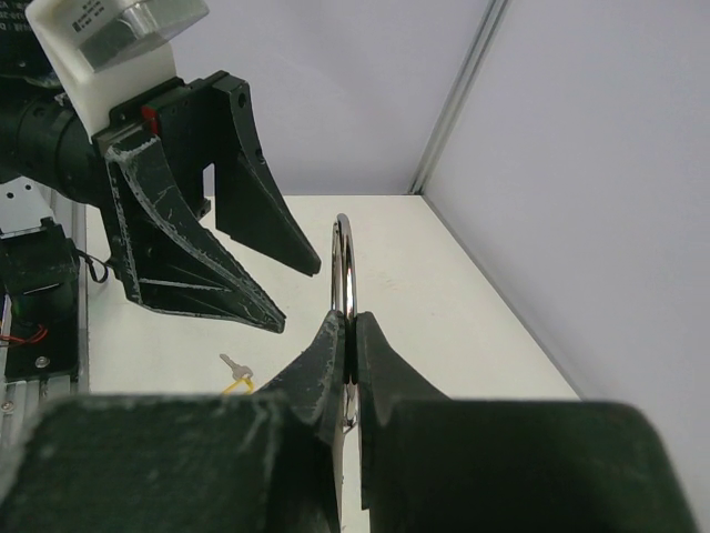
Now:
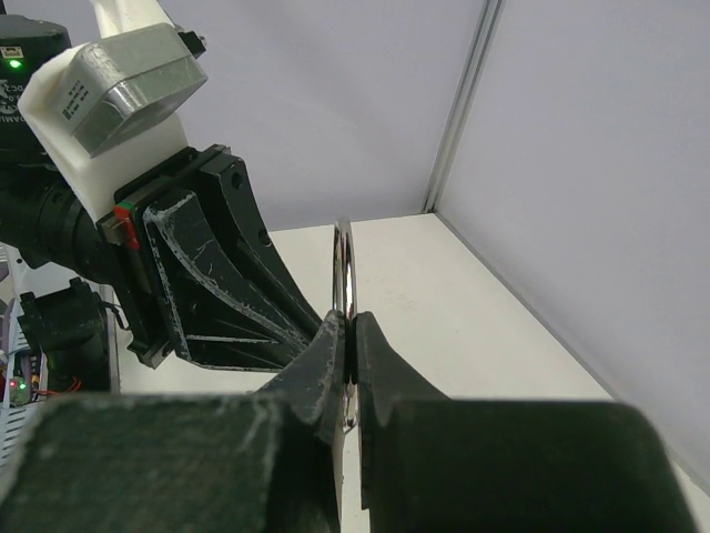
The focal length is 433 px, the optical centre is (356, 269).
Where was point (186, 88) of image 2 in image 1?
moved
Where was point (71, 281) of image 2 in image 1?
[43, 220]
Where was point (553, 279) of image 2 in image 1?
[530, 272]
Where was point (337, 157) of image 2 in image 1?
[330, 127]
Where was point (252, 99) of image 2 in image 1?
[249, 55]
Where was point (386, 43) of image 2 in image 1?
[393, 15]
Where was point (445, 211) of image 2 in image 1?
[432, 195]
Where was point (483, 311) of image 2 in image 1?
[460, 297]
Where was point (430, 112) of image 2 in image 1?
[429, 93]
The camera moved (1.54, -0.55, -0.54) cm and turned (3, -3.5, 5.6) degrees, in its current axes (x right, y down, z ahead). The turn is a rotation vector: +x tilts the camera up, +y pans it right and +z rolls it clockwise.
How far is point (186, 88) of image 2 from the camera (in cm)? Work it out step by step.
Match in image 1: it moved, so can't triangulate
Estimated depth ≈ 16.2 cm
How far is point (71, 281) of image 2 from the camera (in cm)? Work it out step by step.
Match in image 1: (43, 220)
Lens distortion: small
Corrected for the turn = (43, 220) rotated by (-3, 3.5, -5.6) degrees = (80, 272)
Parallax in x = 80 − 71 = 9 px, too small to triangulate
Estimated depth ≈ 48.7 cm
